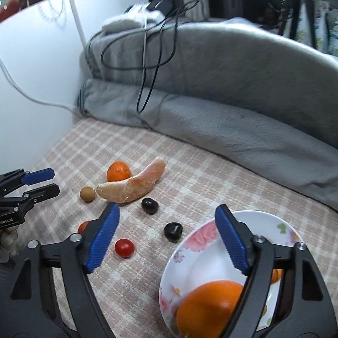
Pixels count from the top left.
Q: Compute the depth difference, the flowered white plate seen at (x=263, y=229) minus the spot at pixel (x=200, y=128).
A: -9 cm
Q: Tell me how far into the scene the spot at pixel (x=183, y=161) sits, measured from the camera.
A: 27 cm
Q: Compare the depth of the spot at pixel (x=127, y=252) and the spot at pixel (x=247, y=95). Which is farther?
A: The spot at pixel (x=247, y=95)
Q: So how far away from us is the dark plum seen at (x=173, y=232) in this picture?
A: 18 cm
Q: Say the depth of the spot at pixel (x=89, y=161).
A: 29 cm
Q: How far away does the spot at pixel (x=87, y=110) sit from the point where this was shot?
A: 37 cm
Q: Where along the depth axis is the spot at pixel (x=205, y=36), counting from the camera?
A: 17 cm
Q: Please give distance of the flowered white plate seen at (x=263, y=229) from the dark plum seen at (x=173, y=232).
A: 11 cm
